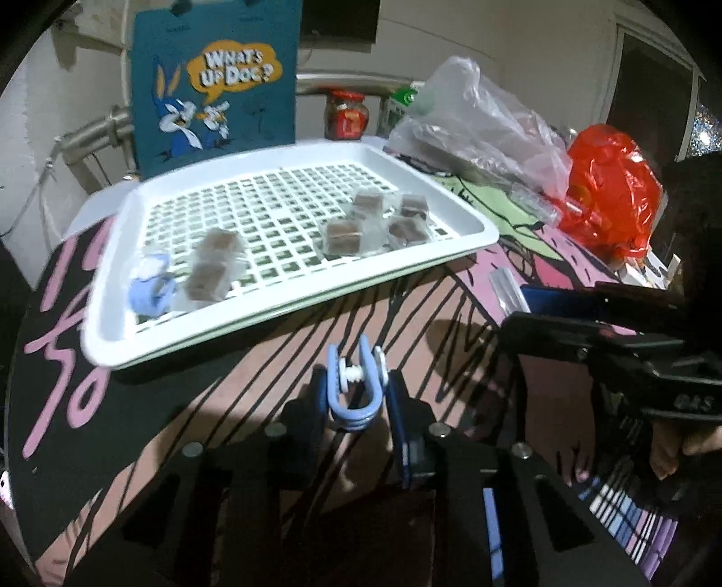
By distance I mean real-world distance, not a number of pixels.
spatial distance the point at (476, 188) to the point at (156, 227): 0.420 metres
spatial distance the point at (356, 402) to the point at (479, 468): 0.082 metres
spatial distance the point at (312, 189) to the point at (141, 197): 0.200 metres
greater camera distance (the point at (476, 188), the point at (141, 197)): The point at (476, 188)
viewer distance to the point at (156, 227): 0.210 metres
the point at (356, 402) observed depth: 0.136 metres
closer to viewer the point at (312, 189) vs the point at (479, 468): The point at (479, 468)
